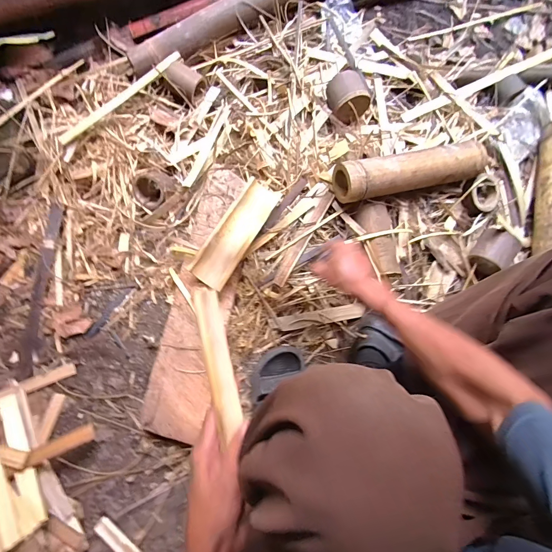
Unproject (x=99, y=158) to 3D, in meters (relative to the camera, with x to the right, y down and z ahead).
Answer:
(-0.404, -0.268, 0.743)

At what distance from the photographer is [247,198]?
0.66 meters

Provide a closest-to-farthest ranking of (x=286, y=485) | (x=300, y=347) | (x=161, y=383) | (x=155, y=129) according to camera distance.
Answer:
1. (x=286, y=485)
2. (x=161, y=383)
3. (x=300, y=347)
4. (x=155, y=129)

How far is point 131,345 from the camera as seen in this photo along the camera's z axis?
26.67 inches

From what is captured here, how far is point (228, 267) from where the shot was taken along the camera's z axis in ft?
2.10

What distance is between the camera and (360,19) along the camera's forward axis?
87.1 centimetres

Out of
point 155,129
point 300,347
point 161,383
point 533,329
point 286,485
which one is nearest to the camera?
point 286,485

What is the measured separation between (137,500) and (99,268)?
0.47 m

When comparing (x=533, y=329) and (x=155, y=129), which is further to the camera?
(x=155, y=129)

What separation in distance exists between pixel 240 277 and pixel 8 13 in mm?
804

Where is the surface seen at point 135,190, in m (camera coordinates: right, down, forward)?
(-0.310, -0.188, 0.714)

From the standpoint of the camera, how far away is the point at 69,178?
0.74 meters

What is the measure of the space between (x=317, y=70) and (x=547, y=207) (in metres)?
0.61

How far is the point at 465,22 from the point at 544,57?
0.22 m

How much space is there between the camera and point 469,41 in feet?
2.88

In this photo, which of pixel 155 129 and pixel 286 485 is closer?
pixel 286 485

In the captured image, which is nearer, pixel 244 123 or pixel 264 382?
pixel 264 382

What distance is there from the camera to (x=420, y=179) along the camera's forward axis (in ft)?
2.19

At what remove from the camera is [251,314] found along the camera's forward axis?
657 mm

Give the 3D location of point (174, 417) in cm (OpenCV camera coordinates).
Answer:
(-19.0, 26.5, 60.5)

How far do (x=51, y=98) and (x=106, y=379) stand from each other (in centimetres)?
70.1

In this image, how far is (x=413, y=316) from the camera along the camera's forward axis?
438 millimetres

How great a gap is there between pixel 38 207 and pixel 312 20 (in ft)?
2.69
